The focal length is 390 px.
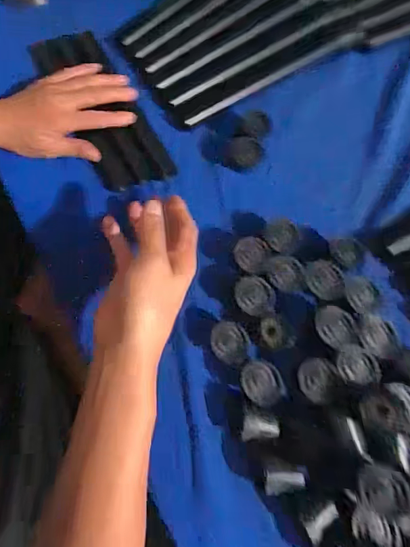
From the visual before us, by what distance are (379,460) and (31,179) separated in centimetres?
41.5

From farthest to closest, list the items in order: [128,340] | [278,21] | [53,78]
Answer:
[278,21]
[53,78]
[128,340]

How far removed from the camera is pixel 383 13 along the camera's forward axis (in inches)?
19.61

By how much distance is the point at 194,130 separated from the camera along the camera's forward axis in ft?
1.474

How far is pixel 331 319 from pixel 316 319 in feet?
0.045

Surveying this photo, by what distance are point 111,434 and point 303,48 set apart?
18.19 inches

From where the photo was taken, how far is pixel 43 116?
366 millimetres

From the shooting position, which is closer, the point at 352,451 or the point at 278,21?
the point at 352,451

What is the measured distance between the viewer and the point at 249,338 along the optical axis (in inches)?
16.51

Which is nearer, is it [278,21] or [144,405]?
[144,405]

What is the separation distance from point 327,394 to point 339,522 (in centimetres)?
9.2

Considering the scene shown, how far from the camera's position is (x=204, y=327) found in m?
0.428

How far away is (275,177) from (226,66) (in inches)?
5.81

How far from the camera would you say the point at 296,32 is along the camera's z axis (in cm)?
47.3

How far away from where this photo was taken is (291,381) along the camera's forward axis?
0.418m

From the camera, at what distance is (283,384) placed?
41.6 centimetres

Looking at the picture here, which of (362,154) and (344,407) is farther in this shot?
(362,154)

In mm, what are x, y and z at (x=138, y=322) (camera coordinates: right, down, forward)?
(-55, 33, 314)

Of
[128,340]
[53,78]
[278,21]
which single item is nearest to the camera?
[128,340]

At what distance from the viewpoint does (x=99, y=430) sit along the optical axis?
0.322 m

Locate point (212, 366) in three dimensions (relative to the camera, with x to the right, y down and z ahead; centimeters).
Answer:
(-0.2, 8.2, 43.3)

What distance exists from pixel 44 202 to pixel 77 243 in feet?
0.205

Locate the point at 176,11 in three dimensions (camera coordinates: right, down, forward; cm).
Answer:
(-3.3, -33.2, 44.5)
